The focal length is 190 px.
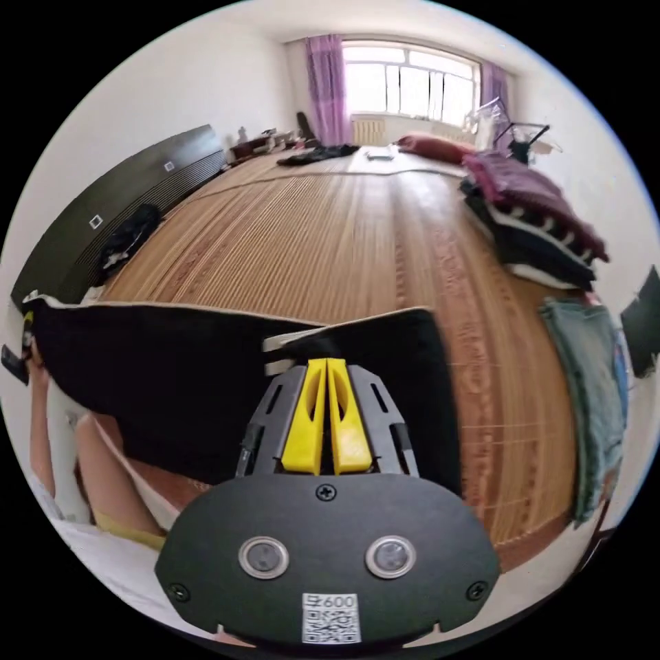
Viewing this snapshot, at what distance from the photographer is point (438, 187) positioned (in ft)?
1.648

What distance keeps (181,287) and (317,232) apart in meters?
0.386

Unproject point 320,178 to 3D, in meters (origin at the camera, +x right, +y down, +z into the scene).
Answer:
(-0.036, -0.674, 0.658)

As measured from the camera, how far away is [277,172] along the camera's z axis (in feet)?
2.631

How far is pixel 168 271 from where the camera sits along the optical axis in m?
0.472

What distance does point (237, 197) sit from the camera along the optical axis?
68.2 cm

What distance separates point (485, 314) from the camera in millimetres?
259

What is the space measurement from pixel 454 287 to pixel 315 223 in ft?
1.233

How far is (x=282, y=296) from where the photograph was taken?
1.140ft

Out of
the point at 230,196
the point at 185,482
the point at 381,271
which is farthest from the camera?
the point at 230,196

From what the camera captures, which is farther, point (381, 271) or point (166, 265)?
point (166, 265)

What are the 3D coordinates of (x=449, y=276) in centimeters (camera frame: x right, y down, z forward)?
(22.7, -11.4, 31.0)

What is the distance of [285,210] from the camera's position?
532 millimetres

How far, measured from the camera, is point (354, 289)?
334 millimetres

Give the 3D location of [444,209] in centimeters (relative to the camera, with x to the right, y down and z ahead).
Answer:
(33.7, -37.1, 43.0)

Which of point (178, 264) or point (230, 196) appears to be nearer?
point (178, 264)

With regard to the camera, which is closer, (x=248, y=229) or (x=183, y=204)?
(x=248, y=229)

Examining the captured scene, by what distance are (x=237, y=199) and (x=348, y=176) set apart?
0.495m

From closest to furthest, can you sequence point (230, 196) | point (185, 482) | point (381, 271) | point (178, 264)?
point (185, 482) → point (381, 271) → point (178, 264) → point (230, 196)

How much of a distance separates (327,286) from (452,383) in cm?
26.0

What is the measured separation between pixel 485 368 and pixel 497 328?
0.264 feet

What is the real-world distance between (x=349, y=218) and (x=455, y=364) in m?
0.436

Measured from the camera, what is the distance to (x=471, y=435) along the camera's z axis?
0.603ft
